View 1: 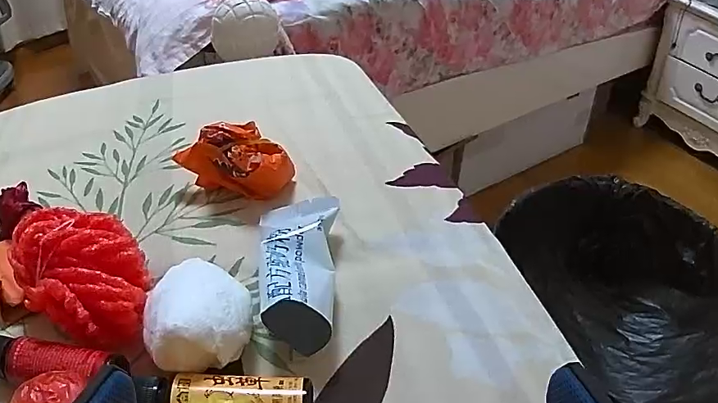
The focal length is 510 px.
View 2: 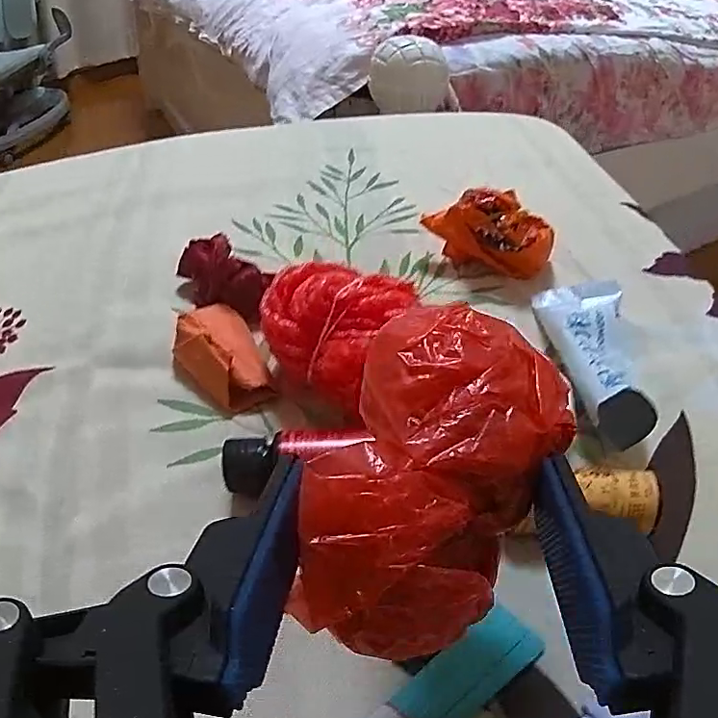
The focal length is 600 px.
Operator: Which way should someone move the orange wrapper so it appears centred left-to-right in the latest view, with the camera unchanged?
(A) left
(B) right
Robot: A
